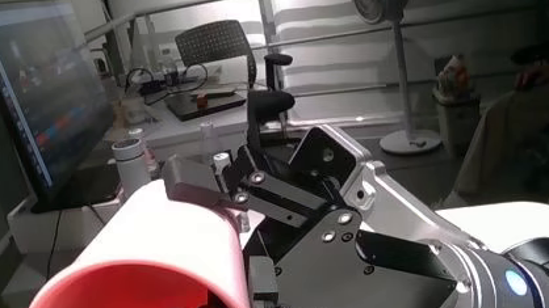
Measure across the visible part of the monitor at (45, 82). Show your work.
Physical size: about 35.8 cm
Edges: (12, 3), (80, 163)
Size in the image = sqrt((80 - 12)^2 + (163 - 3)^2) = 174 px
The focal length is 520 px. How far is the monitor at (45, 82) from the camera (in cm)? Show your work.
Distance = focal length * physical size / size in the image = 520 * 35.8 / 174 = 107.0 cm
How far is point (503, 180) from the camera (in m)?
1.982
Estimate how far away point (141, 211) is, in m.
0.178
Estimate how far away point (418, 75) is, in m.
2.994
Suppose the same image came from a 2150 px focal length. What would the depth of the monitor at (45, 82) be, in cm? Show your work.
Distance = focal length * physical size / size in the image = 2150 * 35.8 / 174 = 442.4 cm
